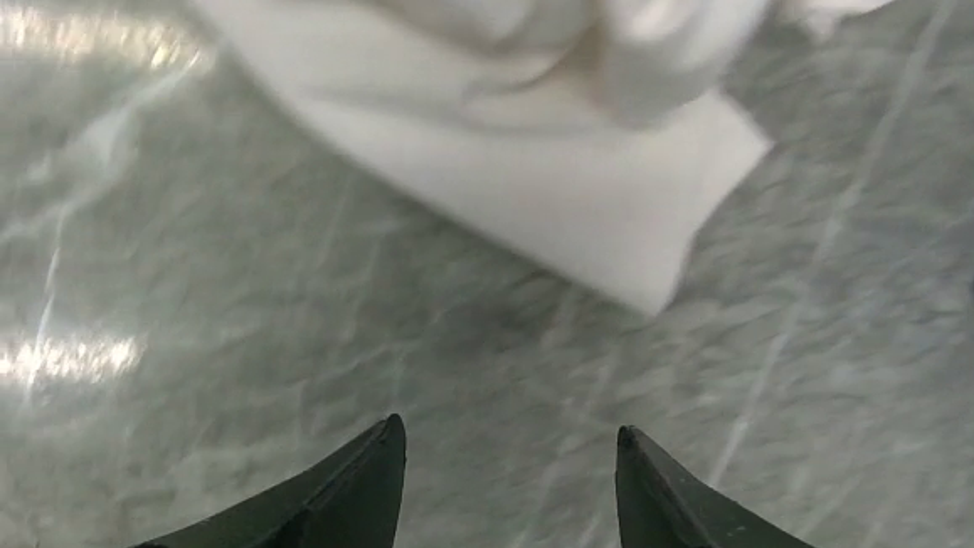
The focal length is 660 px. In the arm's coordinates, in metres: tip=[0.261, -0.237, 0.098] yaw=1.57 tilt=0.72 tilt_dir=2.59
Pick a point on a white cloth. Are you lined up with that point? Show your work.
White cloth: pixel (529, 91)
Going straight down, the gripper lands at: (412, 345)
Error right in the picture ≈ 0.040 m
Error up in the picture ≈ 0.083 m
Picture right, in the arm's axes = (cos(yaw), sin(yaw)) = (cos(1.57), sin(1.57)) = (0.001, 1.000)
Picture up, in the arm's axes = (-sin(yaw), cos(yaw)) = (-1.000, 0.001)
Move = error right · picture right + error up · picture up = 0.040 · (0.001, 1.000) + 0.083 · (-1.000, 0.001) = (-0.083, 0.040) m
New position = tip + move = (0.261, -0.237) + (-0.083, 0.040) = (0.178, -0.197) m
Distance to move = √((-0.083)² + 0.040²) = 0.092 m
Lined up (within 0.02 m)? 0.092 ≥ 0.02, so no
